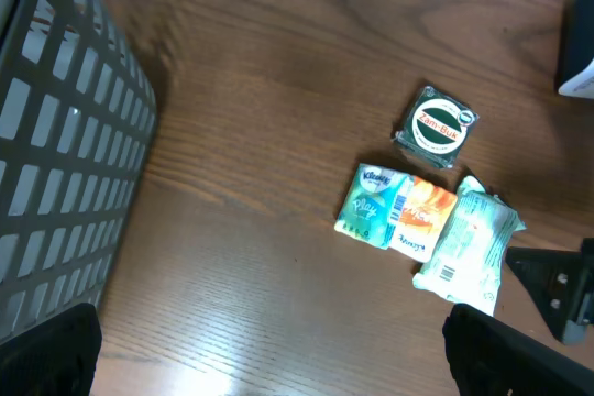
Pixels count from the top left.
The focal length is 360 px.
<question>How far are the fingers' ends from the snack bag at pixel (431, 201)? Tell me briefly.</question>
<answer>303 mm away.</answer>
<question>Which side of the fingers is the grey basket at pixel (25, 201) on, and how far over? Tell me briefly.</question>
<answer>127 mm left, more or less.</answer>
<question>Is my hand nearer to the dark green round-labelled Zam-Buk tin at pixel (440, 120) or to the mint wipes pack at pixel (380, 188)? Tell me briefly.</question>
<answer>The mint wipes pack.</answer>
<question>Depth of the grey basket from the viewer? Tell me briefly.</question>
<answer>Roughly 185 mm from the viewpoint.</answer>
